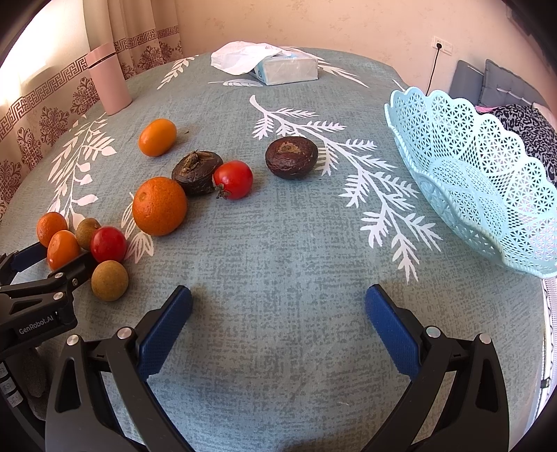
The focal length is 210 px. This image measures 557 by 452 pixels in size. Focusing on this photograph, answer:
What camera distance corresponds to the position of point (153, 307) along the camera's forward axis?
0.108m

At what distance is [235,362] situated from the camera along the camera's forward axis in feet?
0.295

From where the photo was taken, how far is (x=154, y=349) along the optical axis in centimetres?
6.3

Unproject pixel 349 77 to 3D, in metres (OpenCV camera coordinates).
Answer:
(0.134, -0.275, 0.305)

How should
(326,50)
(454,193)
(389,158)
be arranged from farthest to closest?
1. (326,50)
2. (389,158)
3. (454,193)

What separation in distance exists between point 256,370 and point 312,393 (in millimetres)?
30

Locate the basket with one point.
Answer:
[487,194]

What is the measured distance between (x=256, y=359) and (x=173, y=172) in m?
0.140

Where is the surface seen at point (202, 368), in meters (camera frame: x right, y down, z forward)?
(-0.037, 0.071, 0.088)

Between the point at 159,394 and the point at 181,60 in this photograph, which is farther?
the point at 181,60

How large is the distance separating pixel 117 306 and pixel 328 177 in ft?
0.588

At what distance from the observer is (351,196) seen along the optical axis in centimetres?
14.9

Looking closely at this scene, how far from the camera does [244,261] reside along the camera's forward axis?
0.406ft

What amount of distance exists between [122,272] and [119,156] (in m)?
0.175

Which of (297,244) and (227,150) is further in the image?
(227,150)

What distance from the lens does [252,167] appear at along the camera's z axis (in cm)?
16.9

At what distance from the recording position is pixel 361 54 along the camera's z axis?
83.6cm

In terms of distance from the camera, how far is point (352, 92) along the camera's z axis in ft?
0.854
